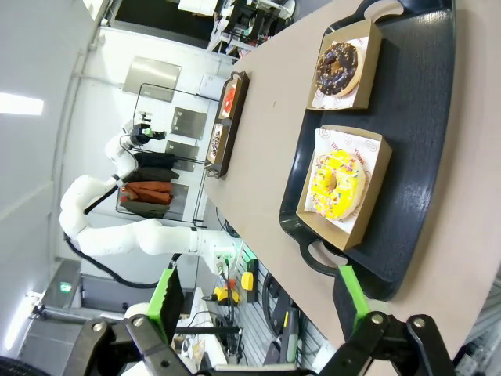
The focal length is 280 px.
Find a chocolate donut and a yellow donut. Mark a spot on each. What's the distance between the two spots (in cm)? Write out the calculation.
Chocolate donut: pixel (338, 63), depth ≈ 39.4 cm
Yellow donut: pixel (338, 183), depth ≈ 36.1 cm
Offset in the image plane ≈ 19.0 cm
Depth offset = 39.4 - 36.1 = 3.3 cm
Total distance = √(offset in the image plane² + depth offset²) = √(19.0² + 3.3²) = 19.3 cm
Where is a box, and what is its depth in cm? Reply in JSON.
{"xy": [329, 231], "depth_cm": 37.5}
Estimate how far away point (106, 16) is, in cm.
353.4
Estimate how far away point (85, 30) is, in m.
3.108
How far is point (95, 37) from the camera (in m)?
3.503
